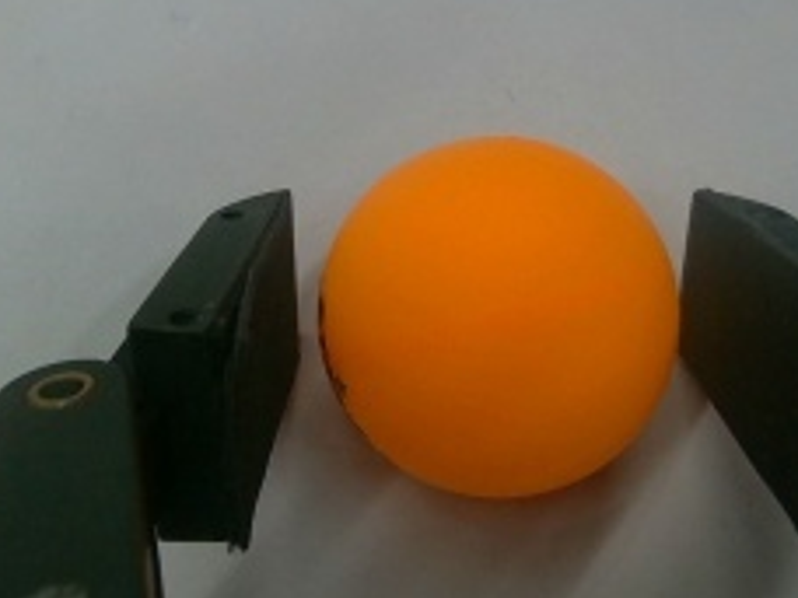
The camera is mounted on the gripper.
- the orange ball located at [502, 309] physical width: 3.3 cm
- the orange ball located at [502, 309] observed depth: 6.5 cm
